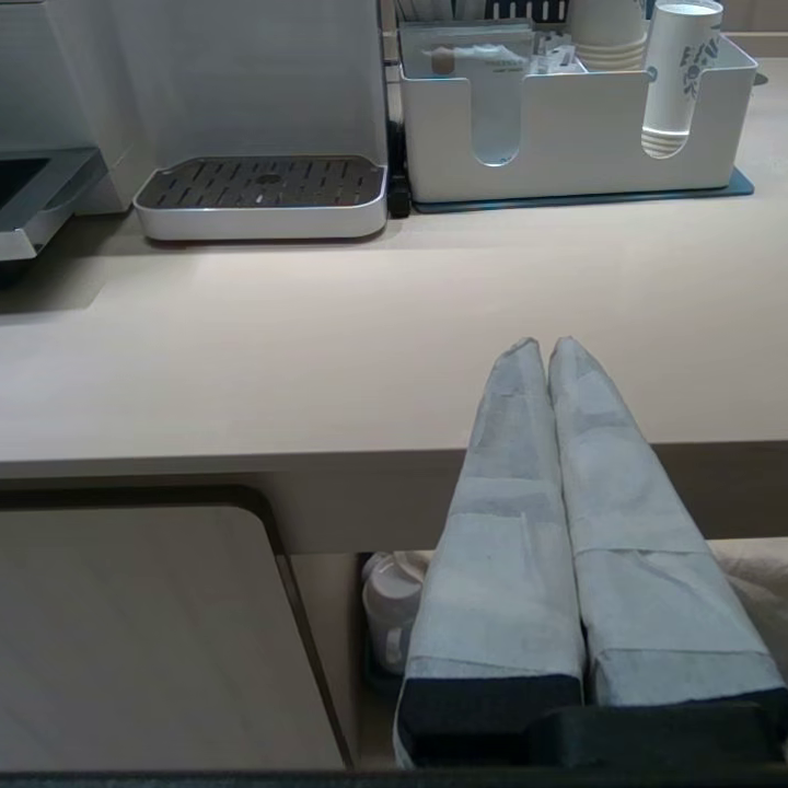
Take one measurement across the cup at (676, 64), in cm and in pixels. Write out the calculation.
True size ≈ 4.5 cm
Opposite edges: (646, 61), (703, 68)
Apparent size = √((703 - 646)² + (68 - 61)²) = 57 px
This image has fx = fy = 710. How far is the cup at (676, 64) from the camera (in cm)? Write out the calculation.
Depth = focal length × true size / apparent size = 710 × 4.5 / 57 = 56.1 cm
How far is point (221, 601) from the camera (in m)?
0.471
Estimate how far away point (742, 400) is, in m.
0.419
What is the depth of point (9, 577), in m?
0.445
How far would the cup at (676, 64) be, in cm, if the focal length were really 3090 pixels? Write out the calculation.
Depth = focal length × true size / apparent size = 3090 × 4.5 / 57 = 243.9 cm
